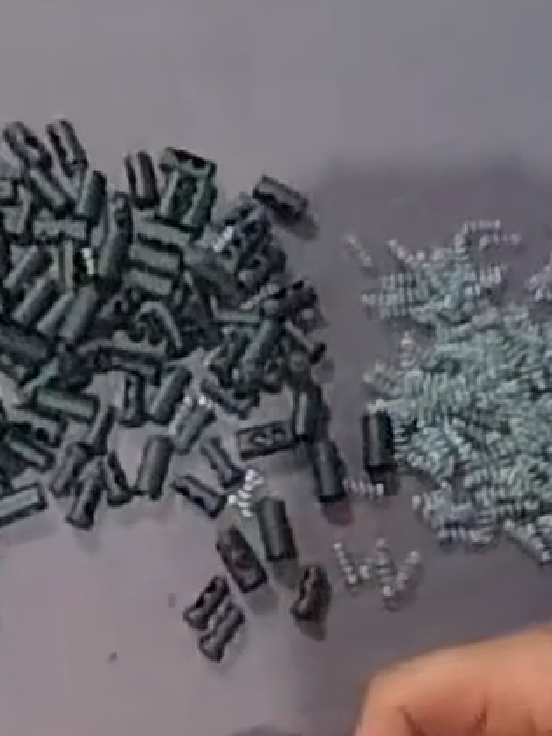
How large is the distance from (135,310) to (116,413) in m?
0.04

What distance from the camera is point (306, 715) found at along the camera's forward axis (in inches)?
12.61

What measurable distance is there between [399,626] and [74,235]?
0.17m

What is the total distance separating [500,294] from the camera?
1.243 feet

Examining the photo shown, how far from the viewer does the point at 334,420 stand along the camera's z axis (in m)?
0.36

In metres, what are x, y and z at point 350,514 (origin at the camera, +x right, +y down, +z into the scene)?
(0.024, 0.046, 0.345)

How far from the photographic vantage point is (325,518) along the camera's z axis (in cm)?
34.6

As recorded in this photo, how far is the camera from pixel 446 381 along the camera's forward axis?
36.2 cm

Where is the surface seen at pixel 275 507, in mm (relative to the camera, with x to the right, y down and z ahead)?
(0, 44, 339)

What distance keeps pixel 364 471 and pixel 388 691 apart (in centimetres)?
10.0

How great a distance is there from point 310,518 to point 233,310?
0.246 feet

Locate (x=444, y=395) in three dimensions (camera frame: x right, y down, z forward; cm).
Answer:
(5.4, 1.0, 36.0)

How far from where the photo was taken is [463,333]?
370 mm

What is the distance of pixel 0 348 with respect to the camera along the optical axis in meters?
0.36

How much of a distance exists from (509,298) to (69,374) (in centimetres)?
14.8

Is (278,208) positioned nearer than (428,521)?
No

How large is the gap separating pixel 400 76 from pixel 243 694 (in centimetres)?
41.5

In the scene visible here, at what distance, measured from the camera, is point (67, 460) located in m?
0.35

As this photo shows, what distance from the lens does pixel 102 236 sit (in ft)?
1.24
